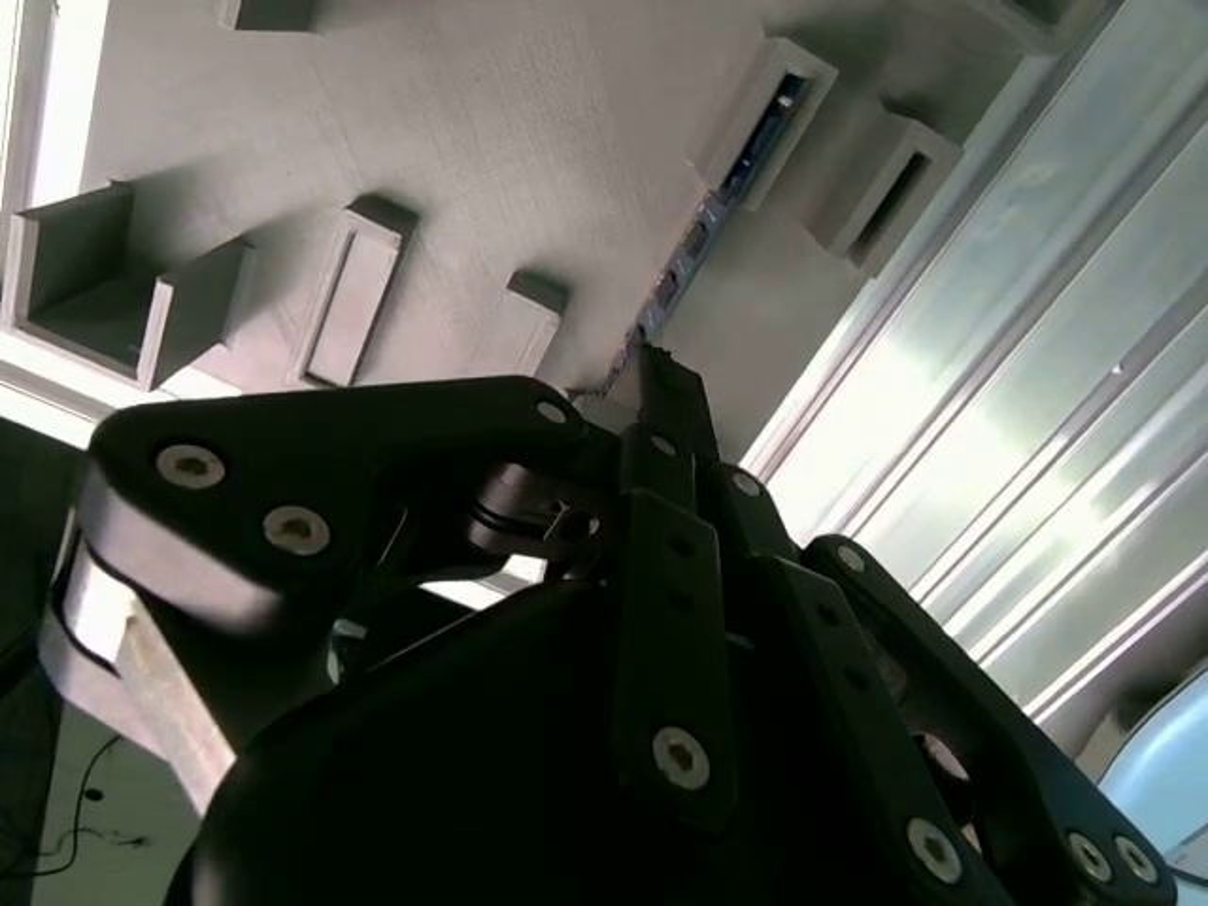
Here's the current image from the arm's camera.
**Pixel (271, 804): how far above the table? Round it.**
7 in

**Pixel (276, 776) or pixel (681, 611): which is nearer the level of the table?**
Pixel (681, 611)

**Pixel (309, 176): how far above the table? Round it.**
0 in

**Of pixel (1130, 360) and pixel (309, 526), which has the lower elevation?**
Pixel (1130, 360)

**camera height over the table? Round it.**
8 in

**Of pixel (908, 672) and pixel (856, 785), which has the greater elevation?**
Pixel (856, 785)

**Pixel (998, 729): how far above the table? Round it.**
6 in

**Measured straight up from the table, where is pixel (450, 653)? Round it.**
6 in

